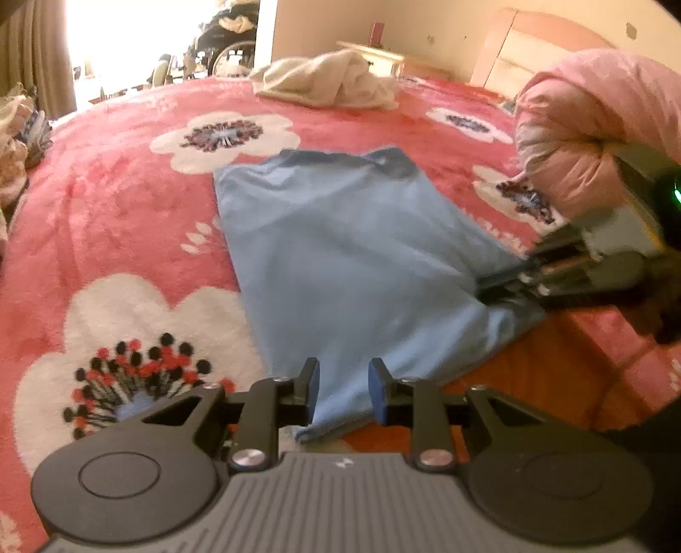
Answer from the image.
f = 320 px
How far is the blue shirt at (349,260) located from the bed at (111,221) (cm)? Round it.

24 cm

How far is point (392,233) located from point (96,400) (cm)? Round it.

26 cm

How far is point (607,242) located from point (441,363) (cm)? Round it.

14 cm

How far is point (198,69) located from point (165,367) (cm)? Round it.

220 cm

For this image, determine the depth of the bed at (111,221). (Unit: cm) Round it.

25 cm

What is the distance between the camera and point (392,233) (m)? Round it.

0.26 m

